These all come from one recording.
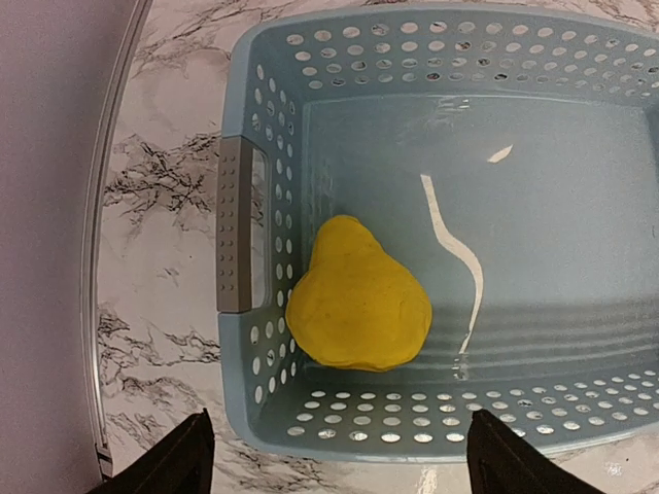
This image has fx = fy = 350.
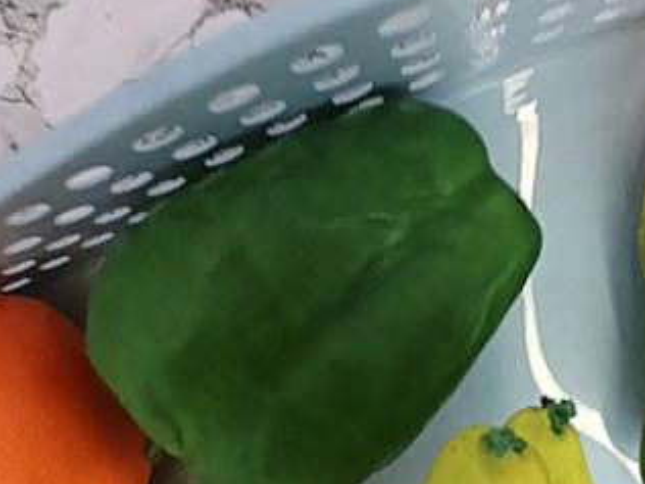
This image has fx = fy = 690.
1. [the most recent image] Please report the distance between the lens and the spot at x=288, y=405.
approximately 4.7 inches
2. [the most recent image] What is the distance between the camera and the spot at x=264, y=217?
approximately 4.8 inches
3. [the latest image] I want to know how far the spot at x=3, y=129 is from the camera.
approximately 7.9 inches
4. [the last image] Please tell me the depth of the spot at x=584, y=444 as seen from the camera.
approximately 6.6 inches
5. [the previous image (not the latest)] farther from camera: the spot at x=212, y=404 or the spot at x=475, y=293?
the spot at x=212, y=404
